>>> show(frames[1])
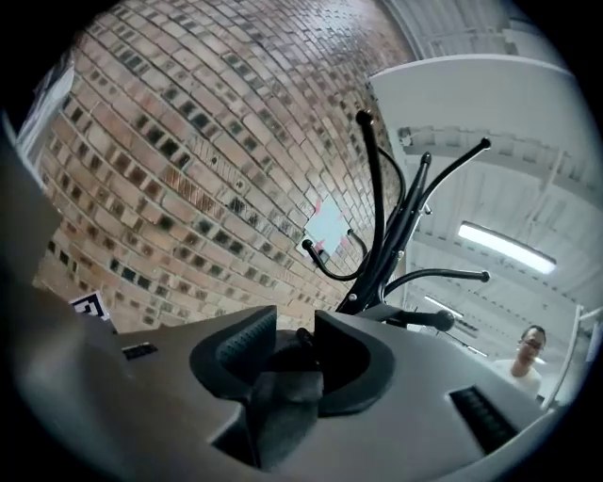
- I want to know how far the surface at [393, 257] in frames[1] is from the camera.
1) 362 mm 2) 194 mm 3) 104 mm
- 2
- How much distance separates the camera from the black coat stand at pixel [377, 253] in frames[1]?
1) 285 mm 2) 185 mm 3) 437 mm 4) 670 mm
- 2
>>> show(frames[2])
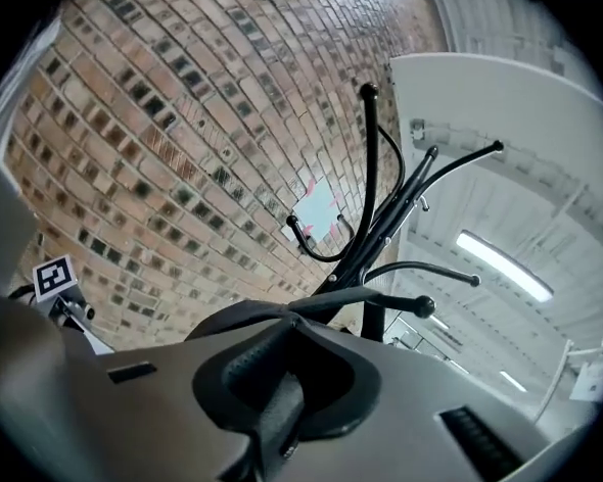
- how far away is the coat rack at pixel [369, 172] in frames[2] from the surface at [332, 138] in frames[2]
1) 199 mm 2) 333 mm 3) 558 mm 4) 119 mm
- 3
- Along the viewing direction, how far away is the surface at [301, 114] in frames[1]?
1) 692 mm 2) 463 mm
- 2
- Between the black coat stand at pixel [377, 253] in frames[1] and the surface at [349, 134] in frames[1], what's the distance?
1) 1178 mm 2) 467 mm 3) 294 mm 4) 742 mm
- 4
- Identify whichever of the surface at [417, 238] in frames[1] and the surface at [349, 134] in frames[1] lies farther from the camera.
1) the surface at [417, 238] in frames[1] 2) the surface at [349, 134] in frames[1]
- 1
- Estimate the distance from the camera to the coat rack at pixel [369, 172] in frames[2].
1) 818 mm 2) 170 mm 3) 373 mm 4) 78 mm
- 2
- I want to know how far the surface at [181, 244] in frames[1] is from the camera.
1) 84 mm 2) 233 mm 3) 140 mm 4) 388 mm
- 4
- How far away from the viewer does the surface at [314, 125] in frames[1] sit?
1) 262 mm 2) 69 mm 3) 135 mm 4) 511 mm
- 4
